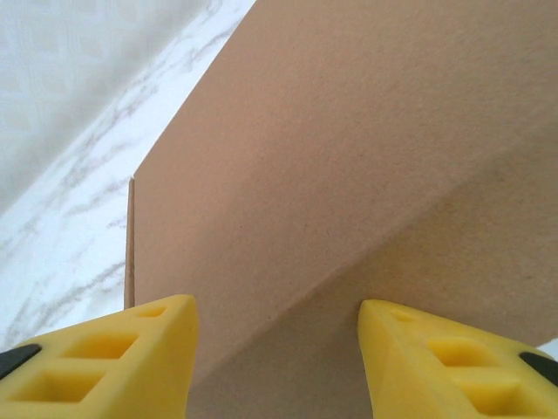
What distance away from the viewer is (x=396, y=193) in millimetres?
85

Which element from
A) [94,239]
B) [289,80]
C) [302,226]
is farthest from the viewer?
[94,239]

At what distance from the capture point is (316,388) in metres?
0.113

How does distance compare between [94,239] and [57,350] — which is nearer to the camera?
[57,350]

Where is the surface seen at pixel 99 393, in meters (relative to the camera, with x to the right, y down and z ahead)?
(-0.028, 0.029, 0.052)

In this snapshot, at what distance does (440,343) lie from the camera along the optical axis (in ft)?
0.230

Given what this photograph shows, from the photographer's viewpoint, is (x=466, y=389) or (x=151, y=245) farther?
(x=151, y=245)

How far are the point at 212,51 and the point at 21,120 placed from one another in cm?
25.2

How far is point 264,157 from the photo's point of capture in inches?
5.21

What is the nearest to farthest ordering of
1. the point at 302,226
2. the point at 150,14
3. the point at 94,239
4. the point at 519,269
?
the point at 519,269, the point at 302,226, the point at 94,239, the point at 150,14

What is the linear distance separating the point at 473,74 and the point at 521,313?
0.064 m

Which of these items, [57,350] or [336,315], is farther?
[336,315]

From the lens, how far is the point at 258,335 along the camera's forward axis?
0.328 ft

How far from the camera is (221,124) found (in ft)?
0.546

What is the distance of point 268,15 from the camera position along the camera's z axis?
168 millimetres

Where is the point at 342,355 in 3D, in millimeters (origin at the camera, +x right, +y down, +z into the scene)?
(19, 45, 103)

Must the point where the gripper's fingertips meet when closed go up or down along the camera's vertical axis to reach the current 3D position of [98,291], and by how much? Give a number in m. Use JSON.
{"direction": "down", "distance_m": 0.040}

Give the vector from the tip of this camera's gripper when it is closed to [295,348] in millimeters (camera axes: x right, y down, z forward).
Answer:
(4, 12, 6)

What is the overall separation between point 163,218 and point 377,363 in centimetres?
13.3

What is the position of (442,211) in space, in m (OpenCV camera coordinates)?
(0.038, 0.001, 0.078)

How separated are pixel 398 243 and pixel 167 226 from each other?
0.123m

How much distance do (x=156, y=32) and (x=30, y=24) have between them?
0.141 m

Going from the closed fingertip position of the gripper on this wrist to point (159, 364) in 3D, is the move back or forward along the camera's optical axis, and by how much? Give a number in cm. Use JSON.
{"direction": "back", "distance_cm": 2.8}

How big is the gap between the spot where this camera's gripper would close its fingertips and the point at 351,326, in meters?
0.020

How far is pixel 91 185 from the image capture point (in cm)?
36.7

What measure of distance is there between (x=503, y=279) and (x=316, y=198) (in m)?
0.054

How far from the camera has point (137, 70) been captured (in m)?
0.450
